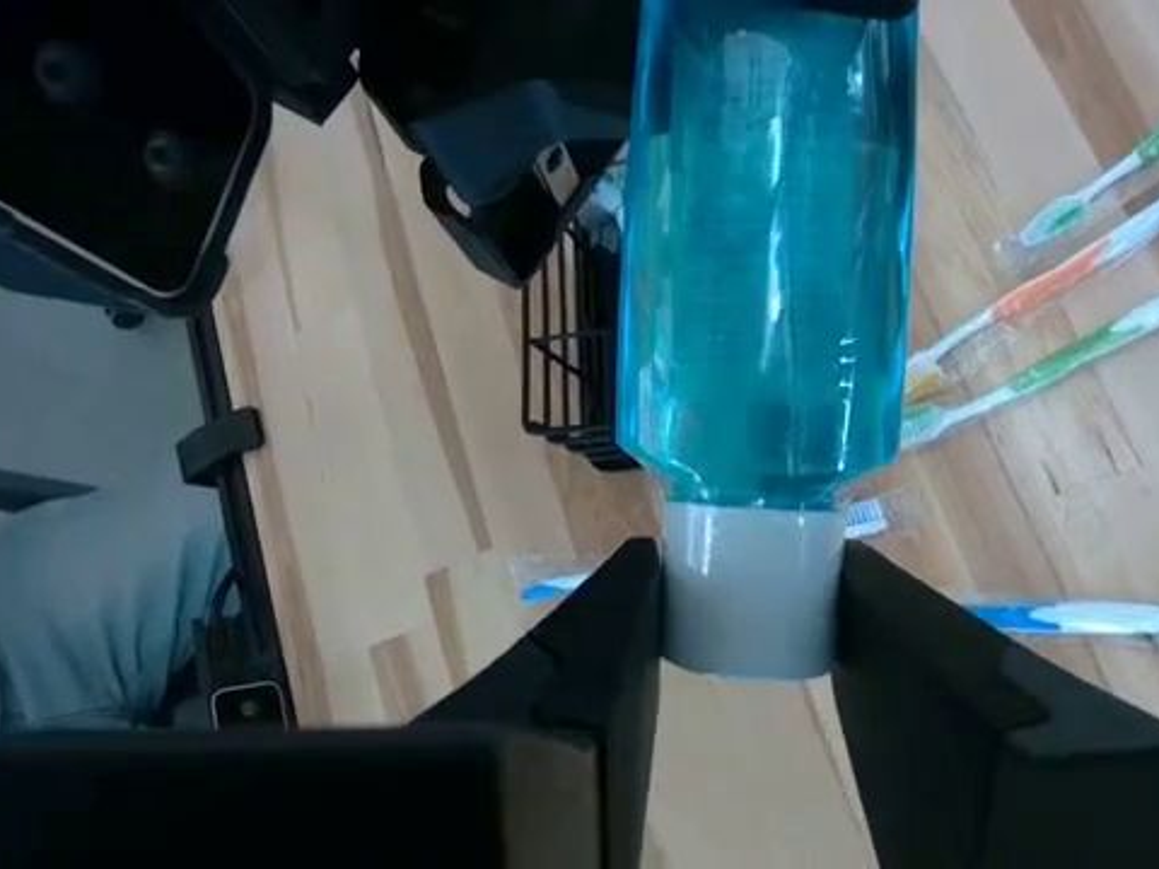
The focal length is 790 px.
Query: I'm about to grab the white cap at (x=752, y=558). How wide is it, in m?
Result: 0.019 m
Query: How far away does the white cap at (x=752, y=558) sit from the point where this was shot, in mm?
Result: 88 mm
